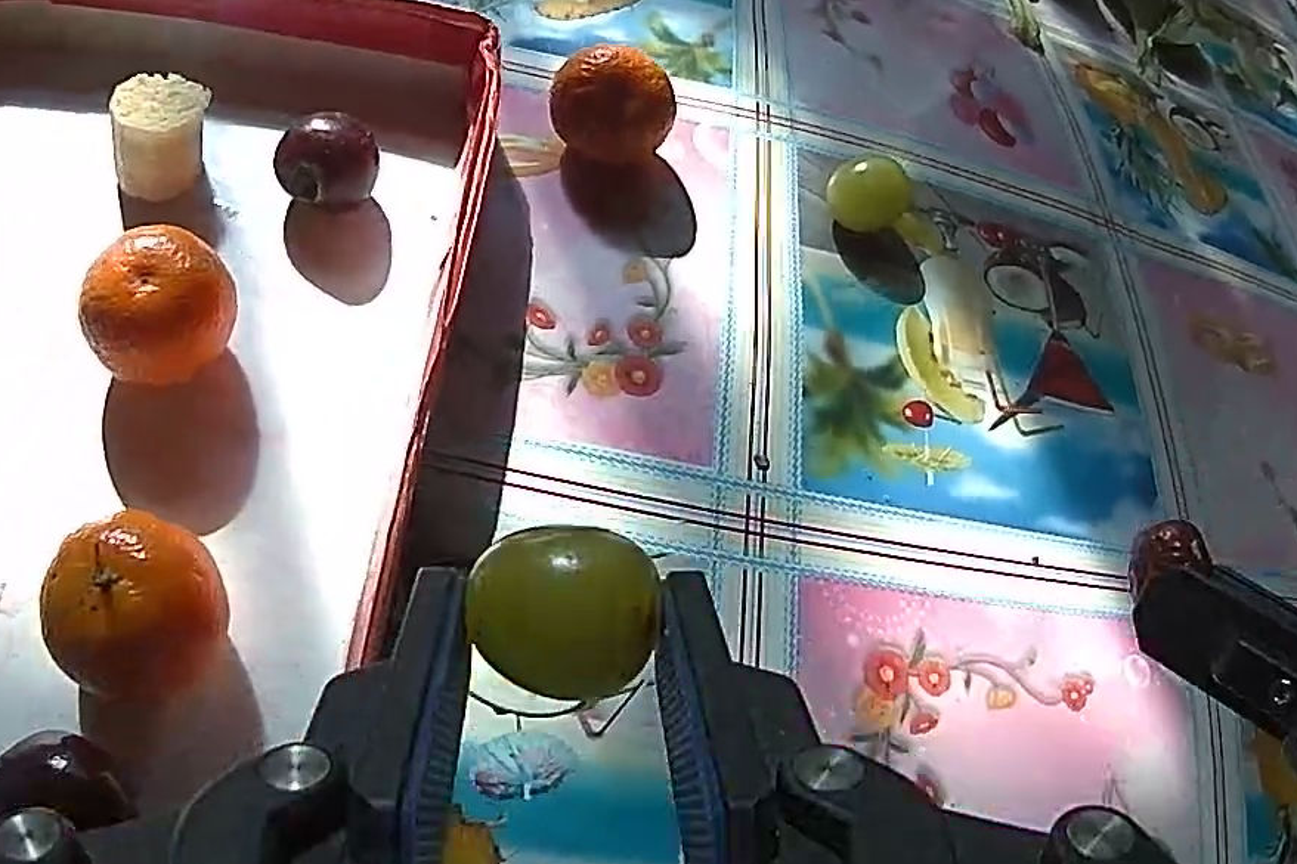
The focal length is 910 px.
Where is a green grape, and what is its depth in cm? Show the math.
Location: (559, 604)
Edges: (557, 699), (566, 526)
Span in the image = √((566 − 557)² + (699 − 526)²) = 173 px
Actual span ≈ 2.3 cm
Depth = focal length × actual span ÷ span in the image = 910 × 2.3 ÷ 173 = 12.1 cm
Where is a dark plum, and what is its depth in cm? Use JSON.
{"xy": [330, 158], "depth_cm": 22.5}
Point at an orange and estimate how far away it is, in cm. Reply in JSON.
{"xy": [157, 299], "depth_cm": 18.0}
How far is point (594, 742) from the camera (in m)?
0.174
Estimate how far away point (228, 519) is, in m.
0.186
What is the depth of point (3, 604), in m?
0.164
